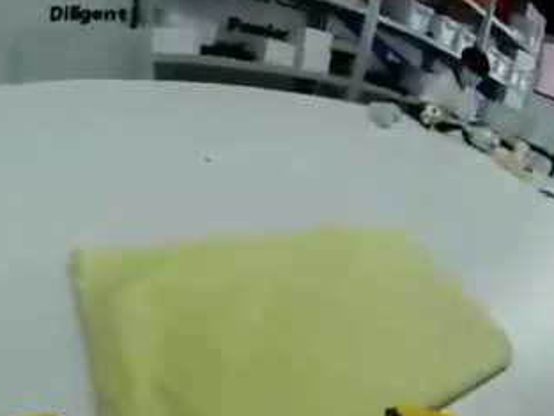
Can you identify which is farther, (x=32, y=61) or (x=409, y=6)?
(x=409, y=6)

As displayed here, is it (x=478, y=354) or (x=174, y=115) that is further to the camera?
(x=174, y=115)

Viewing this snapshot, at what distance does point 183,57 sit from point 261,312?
198.1 cm

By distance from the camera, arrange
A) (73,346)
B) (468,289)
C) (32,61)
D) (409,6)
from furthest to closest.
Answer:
1. (409,6)
2. (32,61)
3. (468,289)
4. (73,346)

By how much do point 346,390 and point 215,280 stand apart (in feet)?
0.451

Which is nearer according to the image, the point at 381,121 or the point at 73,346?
the point at 73,346

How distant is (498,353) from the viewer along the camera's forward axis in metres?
0.309

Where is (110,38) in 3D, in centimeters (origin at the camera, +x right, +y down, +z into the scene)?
(-47.2, -52.6, 96.6)

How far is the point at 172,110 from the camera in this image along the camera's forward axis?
729 mm

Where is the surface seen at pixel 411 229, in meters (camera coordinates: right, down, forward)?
(0.188, 0.026, 0.499)

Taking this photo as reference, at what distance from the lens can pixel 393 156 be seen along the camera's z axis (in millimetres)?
813

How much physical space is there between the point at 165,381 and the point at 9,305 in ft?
0.443

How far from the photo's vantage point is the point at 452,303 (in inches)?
14.29

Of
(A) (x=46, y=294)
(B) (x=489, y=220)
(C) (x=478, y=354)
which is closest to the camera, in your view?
(A) (x=46, y=294)

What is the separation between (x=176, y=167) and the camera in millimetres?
487

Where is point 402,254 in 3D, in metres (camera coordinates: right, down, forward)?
(0.149, 0.051, 0.424)

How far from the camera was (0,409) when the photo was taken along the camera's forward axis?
5.90 inches

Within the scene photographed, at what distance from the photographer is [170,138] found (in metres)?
0.579

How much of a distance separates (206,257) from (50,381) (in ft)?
0.571

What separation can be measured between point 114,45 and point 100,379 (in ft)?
3.476

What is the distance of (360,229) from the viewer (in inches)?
17.70

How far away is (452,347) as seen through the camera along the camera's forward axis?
301mm

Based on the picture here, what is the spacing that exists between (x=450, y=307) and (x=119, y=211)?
1.184ft
